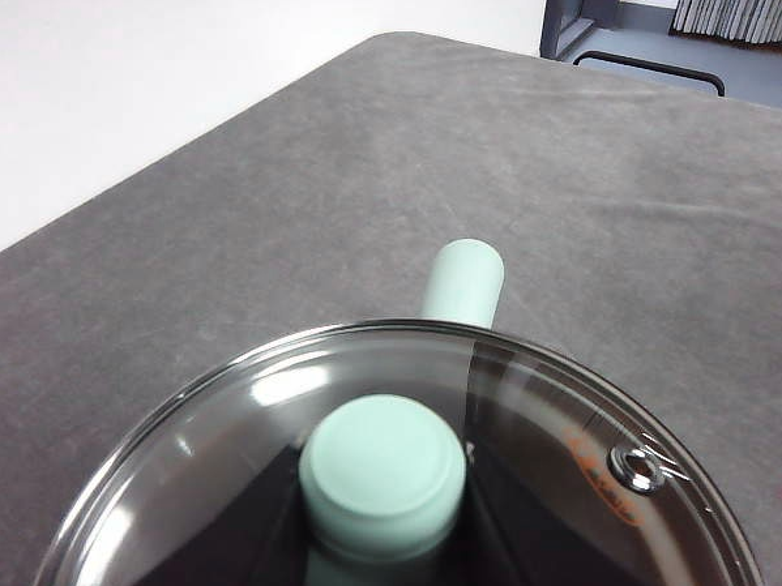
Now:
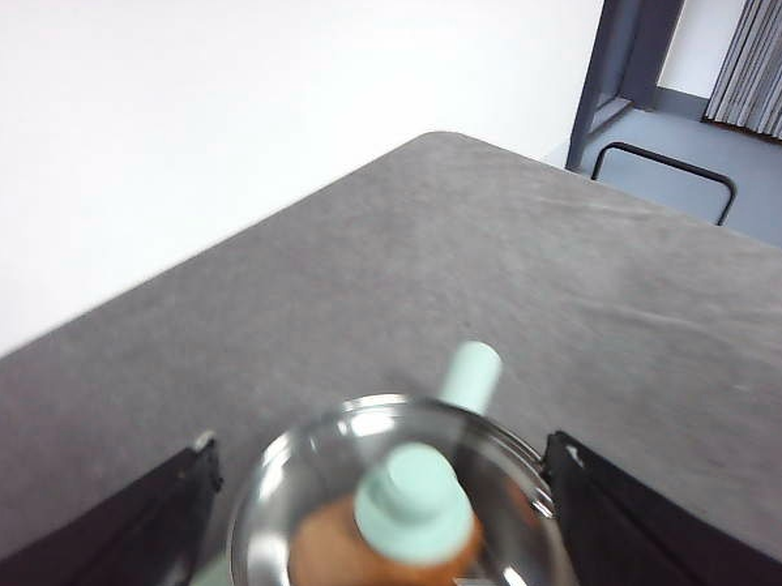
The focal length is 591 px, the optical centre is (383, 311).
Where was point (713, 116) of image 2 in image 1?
[681, 27]
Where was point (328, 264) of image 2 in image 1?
[265, 192]
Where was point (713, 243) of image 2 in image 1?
[735, 118]
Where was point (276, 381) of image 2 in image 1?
[203, 344]
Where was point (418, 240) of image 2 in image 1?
[378, 153]
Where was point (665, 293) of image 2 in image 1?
[691, 178]
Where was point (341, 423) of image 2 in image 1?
[246, 380]
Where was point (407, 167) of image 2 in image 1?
[357, 74]
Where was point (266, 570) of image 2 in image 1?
out of view
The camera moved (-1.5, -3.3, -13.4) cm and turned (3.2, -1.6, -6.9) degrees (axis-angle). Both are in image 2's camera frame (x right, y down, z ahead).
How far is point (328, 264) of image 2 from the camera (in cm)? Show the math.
Same point in image 1: (265, 192)
Lens distortion: small
With the camera's turn undone = (265, 192) rotated by (-3.2, 1.6, 6.9) degrees = (296, 214)
Parallax in y = 214 − 264 = -50 px
Pixels from centre = 214 − 311 = -97 px
Depth = (focal length × move down − pixels from centre × move ahead) / parallax = (591 × (-3.3) − (-97) × (-13.4)) / (-50) = (-1950.3 − 1299.8) / (-50) = -3250.1 / (-50) = 65.0 cm
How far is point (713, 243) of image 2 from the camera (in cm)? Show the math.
Same point in image 1: (735, 118)
Lens distortion: small
With the camera's turn undone = (735, 118) rotated by (-3.2, 1.6, 6.9) degrees = (771, 195)
Parallax in x = 771 − 713 = 58 px
Pixels from centre = 771 − 383 = 388 px
Depth = (focal length × move right − pixels from centre × move ahead) / parallax = (591 × (-1.5) − 388 × (-13.4)) / 58 = (-886.5 − (-5199.2)) / 58 = 4312.7 / 58 = 74.4 cm
